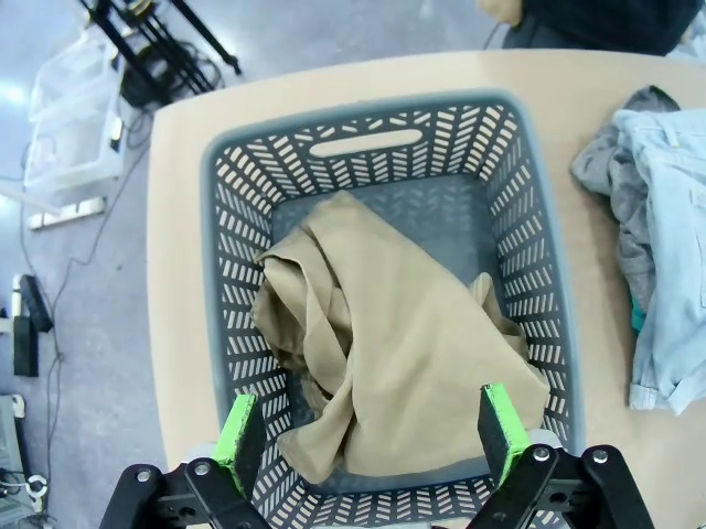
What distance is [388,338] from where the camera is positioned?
0.226 metres

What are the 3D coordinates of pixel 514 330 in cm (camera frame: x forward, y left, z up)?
(29.9, -12.9, -5.0)

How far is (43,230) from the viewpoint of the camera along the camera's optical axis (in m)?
1.424

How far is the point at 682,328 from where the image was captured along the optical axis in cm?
24.7

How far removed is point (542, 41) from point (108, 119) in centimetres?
148.2

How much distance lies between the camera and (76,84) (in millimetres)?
1485

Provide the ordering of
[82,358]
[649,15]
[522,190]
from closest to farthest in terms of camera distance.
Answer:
[522,190], [649,15], [82,358]

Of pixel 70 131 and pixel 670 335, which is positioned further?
pixel 70 131

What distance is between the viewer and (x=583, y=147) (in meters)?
0.347

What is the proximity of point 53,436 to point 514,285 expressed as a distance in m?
1.842

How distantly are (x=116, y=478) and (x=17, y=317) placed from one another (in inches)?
31.99

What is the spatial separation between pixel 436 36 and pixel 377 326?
143.5 centimetres

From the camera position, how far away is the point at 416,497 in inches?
11.67

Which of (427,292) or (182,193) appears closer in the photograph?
(427,292)

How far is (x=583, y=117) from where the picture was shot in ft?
1.153

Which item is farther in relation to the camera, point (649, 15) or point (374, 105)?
point (649, 15)

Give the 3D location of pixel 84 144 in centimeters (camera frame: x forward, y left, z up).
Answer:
(144.1, 118.9, 54.1)

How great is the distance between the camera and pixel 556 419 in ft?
0.751

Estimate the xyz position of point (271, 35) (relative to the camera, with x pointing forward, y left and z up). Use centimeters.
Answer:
(140.4, 32.3, 92.9)

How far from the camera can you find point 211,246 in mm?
246

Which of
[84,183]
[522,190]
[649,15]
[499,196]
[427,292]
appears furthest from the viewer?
[84,183]

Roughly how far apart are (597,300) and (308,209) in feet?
0.937

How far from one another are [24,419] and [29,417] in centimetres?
4.5
